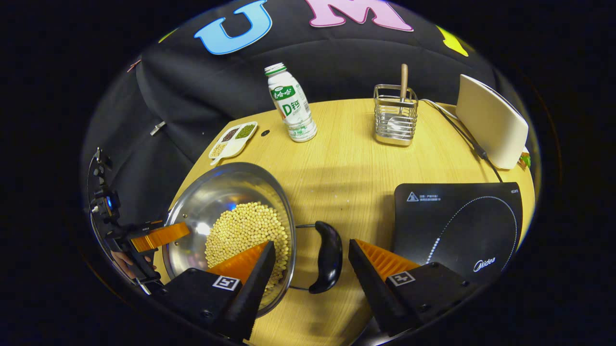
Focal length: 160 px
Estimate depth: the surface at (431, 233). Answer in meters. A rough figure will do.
0.11 meters

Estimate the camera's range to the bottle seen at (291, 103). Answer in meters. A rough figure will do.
0.26 meters

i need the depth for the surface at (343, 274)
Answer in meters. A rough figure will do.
0.16 meters

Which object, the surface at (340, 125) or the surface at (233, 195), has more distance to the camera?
the surface at (340, 125)

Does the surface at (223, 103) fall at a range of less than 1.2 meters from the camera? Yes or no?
yes

